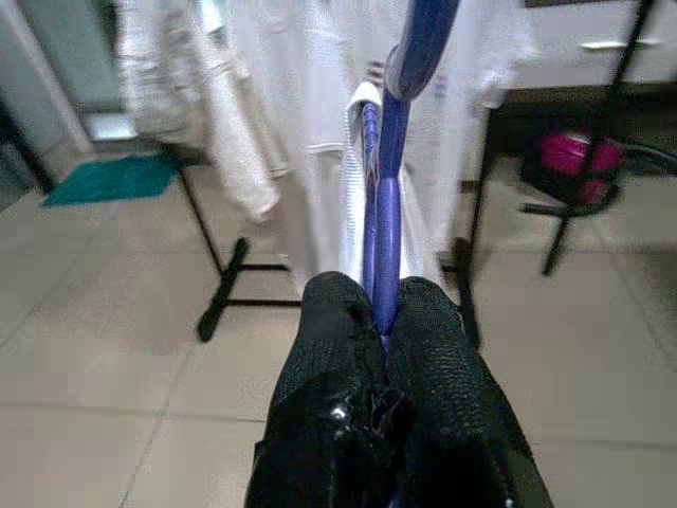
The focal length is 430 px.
The estimated depth of the spot at (52, 454) from the camera is 34.6 in.
The actual distance between the spot at (331, 311) and the spot at (240, 133) is close to 24.8 in.
Comparing the spot at (425, 304) and the spot at (547, 264), the more distant object is the spot at (547, 264).
